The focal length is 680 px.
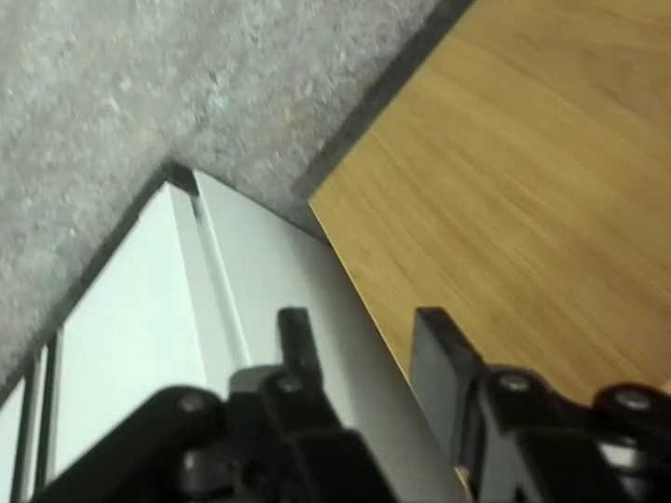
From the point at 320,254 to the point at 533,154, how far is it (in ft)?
1.35

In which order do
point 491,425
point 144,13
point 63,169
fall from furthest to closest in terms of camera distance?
point 63,169 → point 144,13 → point 491,425

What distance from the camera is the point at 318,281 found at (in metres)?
0.94

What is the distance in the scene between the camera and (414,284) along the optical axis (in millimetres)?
725

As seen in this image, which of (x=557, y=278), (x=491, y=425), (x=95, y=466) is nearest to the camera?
(x=95, y=466)

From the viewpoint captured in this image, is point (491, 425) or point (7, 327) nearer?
point (491, 425)

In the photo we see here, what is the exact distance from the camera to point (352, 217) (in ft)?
2.90

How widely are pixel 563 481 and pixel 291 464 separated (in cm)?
3.7

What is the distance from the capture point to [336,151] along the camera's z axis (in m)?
1.10

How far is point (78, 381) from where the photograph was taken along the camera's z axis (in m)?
0.82

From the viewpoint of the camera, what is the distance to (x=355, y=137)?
1.10 metres

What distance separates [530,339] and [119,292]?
514 millimetres

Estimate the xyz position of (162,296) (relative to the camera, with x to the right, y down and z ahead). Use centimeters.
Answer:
(-19.1, 5.0, 73.8)

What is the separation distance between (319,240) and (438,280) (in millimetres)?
422

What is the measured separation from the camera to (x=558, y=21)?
0.78 metres

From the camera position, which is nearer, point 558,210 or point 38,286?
point 558,210

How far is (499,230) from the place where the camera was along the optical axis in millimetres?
677

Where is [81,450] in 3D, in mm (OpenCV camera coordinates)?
(-276, 218, 710)

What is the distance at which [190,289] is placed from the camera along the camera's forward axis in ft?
2.28

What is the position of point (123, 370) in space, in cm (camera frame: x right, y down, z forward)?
(-23.2, 13.1, 72.3)

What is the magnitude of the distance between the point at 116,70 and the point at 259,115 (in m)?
0.22

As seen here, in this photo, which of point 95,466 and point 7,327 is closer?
point 95,466

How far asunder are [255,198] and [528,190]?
0.52 m
